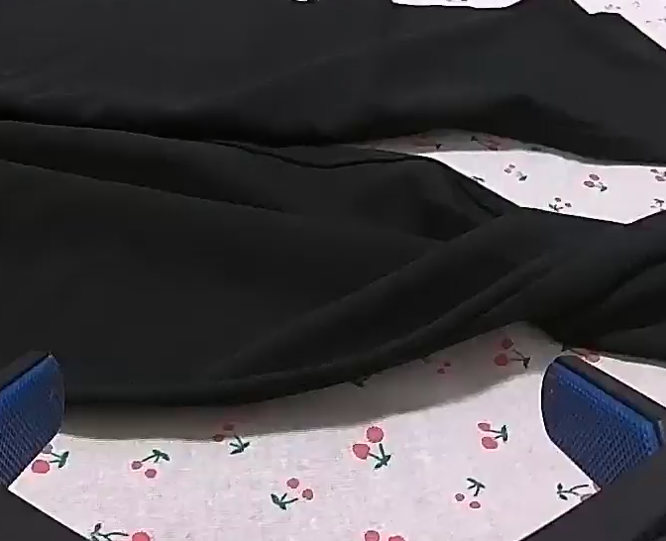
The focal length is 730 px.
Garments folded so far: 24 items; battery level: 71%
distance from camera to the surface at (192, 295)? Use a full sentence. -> The z-distance from the camera to the surface at (192, 295) is 0.267 metres.
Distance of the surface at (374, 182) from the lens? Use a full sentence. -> Relative to the camera, the surface at (374, 182) sits at a depth of 0.323 metres.
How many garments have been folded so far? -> 24 items
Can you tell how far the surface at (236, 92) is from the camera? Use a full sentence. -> From the viewpoint of this photo, the surface at (236, 92) is 0.352 metres away.
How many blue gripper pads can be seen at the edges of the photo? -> There are two blue gripper pads.
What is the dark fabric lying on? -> A white cloth with a cherry print
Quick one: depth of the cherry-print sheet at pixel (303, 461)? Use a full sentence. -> Measured from the camera, the cherry-print sheet at pixel (303, 461) is 0.223 metres away.
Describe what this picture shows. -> Black fabric, possibly a garment, lies loosely spread on a white cherry-print cloth, with the two blue-padded fingers of a gripper in the lower corners.
